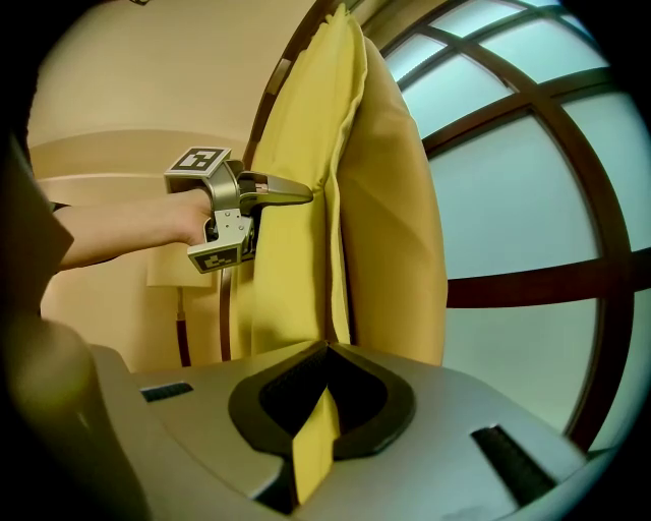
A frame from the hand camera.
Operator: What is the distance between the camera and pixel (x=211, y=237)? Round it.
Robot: approximately 5 inches
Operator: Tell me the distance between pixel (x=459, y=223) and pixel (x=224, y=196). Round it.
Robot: approximately 13 inches
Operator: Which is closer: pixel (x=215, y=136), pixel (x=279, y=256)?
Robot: pixel (x=279, y=256)
